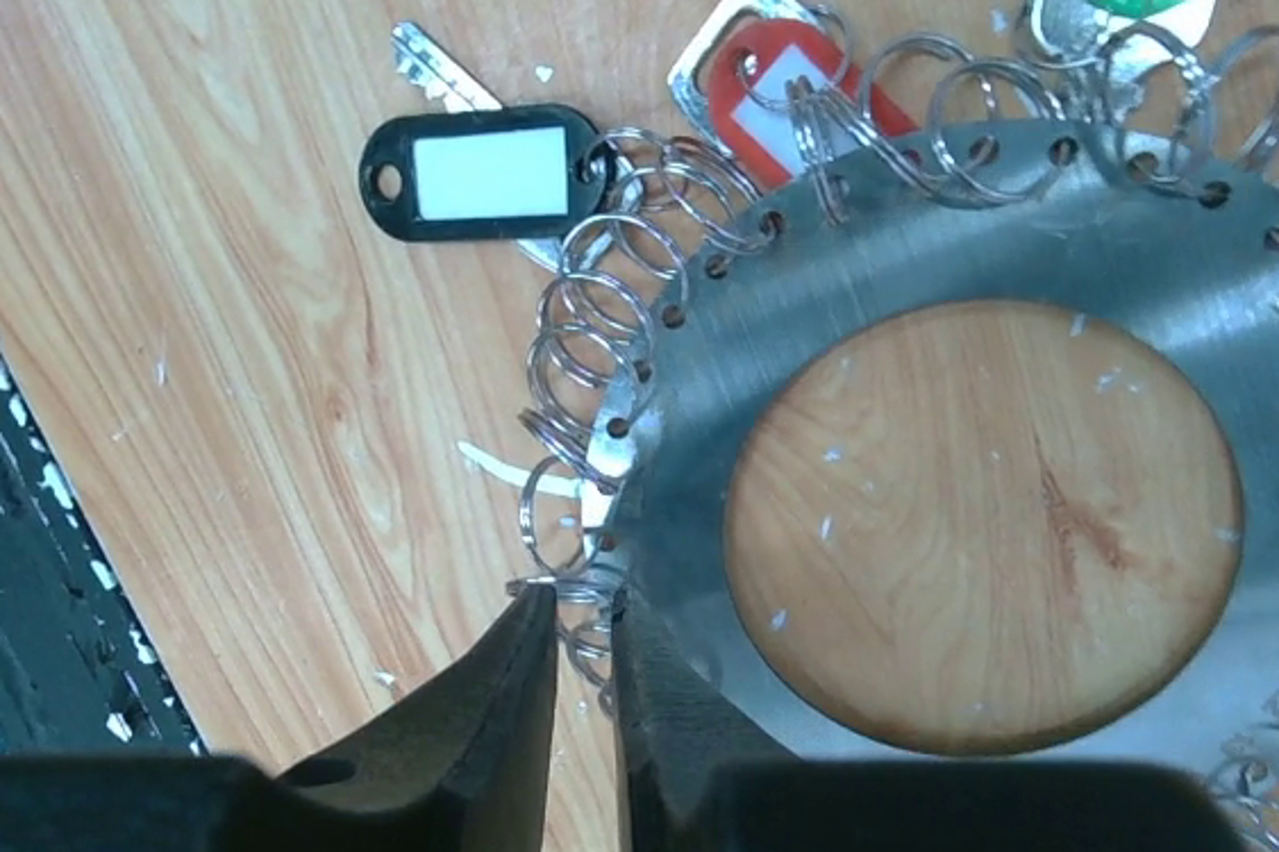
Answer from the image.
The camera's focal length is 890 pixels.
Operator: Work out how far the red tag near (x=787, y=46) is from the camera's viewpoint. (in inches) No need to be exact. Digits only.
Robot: 6
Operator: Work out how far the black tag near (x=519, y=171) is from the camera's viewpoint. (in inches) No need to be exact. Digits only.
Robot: 6
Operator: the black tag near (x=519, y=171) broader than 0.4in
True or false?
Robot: True
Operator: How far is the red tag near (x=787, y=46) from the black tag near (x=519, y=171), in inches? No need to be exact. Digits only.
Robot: 2
